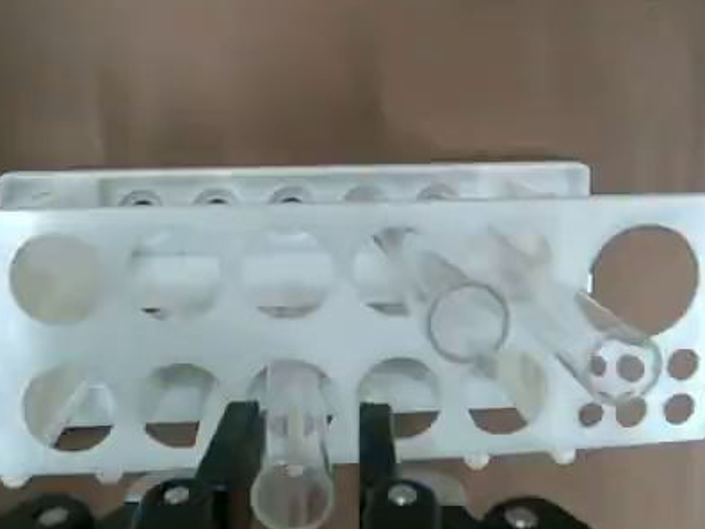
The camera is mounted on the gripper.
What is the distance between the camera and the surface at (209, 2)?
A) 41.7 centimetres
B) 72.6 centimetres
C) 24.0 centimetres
C) 24.0 centimetres
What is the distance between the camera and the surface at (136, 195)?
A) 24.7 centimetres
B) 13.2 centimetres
A) 24.7 centimetres
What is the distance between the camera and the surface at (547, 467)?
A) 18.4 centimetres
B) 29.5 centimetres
B) 29.5 centimetres
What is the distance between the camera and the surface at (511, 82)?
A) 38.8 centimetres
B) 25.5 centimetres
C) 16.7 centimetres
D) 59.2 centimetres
B) 25.5 centimetres
